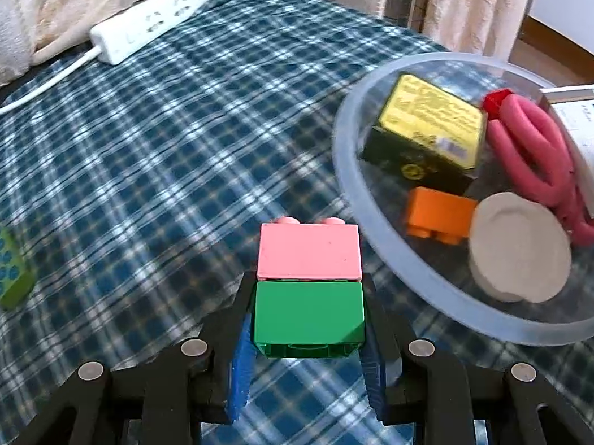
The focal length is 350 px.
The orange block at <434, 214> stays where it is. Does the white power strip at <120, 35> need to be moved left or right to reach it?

Right.

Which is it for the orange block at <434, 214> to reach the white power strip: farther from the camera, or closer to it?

Farther.

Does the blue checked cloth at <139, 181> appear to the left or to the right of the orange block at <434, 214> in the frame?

Left.

